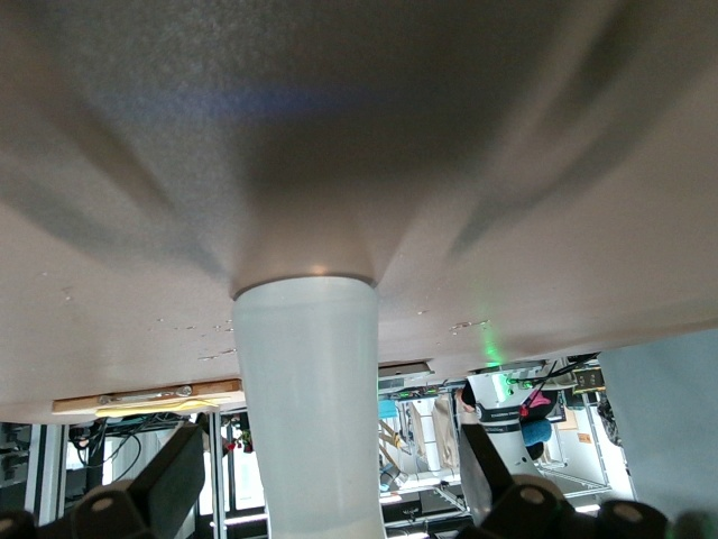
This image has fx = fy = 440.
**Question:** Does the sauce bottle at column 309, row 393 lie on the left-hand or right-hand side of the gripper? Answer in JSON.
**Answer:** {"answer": "left"}

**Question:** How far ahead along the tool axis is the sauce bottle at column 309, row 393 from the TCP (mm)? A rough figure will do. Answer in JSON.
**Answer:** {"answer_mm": 17}

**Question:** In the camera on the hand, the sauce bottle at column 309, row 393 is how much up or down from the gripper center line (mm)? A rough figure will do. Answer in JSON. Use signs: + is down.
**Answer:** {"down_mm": -7}

